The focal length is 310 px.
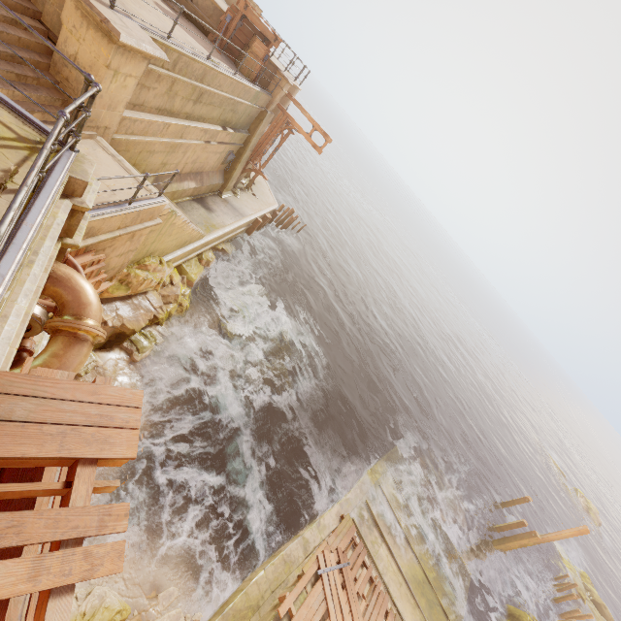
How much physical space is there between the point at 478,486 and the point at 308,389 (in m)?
19.3

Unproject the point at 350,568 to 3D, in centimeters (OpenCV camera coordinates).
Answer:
(139, 887, 1070)

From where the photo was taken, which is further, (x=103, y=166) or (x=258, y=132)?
(x=258, y=132)

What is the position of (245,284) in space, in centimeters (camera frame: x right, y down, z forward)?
(-403, -161, 1939)

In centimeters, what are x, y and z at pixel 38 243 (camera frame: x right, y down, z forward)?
(-299, -74, 341)

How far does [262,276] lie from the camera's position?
21438 mm

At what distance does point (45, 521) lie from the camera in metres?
1.92

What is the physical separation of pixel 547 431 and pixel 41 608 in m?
86.3

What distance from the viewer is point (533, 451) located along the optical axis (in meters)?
46.1

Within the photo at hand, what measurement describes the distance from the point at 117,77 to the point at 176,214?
3.57 meters

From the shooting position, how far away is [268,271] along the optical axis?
22.4 meters

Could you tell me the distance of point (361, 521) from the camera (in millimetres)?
13031

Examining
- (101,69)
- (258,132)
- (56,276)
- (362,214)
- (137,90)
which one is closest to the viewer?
(56,276)

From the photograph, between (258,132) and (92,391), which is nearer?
(92,391)

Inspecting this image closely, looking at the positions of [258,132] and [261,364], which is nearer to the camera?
[261,364]

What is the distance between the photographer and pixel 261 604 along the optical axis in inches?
324

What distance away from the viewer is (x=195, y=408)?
37.7ft

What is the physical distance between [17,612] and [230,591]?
8610mm

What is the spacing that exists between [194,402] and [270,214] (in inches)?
628

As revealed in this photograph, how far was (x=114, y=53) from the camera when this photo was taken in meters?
6.61

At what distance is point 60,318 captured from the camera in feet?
14.0

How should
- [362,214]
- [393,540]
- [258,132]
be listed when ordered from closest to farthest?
[393,540], [258,132], [362,214]

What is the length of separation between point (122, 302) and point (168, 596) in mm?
8045
